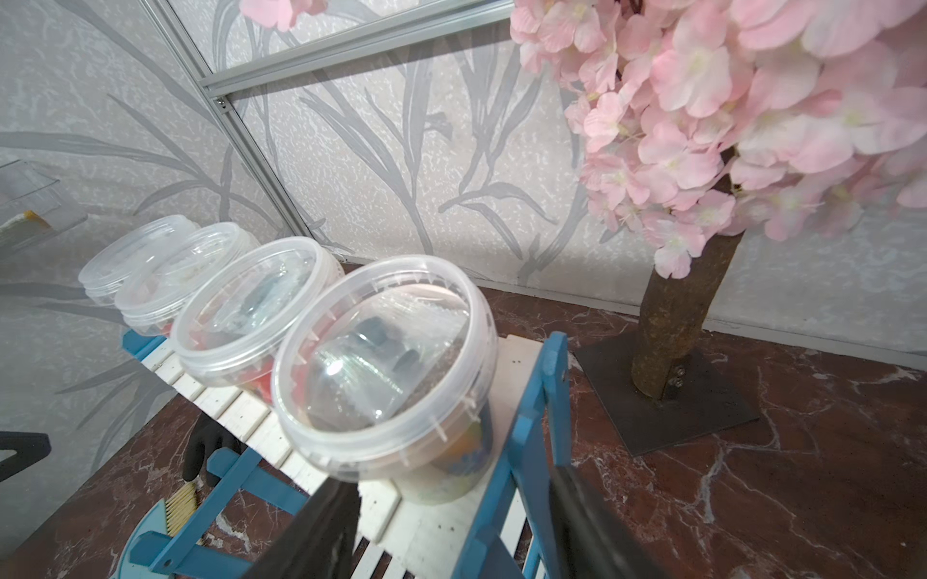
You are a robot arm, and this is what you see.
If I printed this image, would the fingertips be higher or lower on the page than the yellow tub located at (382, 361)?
The fingertips are lower in the image.
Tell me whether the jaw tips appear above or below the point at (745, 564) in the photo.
In the photo, the jaw tips are above the point at (745, 564).
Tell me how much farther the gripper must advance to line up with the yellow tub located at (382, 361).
Looks like 20 millimetres.
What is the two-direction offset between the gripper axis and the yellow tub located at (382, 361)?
It's 23 millimetres to the left and 24 millimetres up in the gripper's frame.
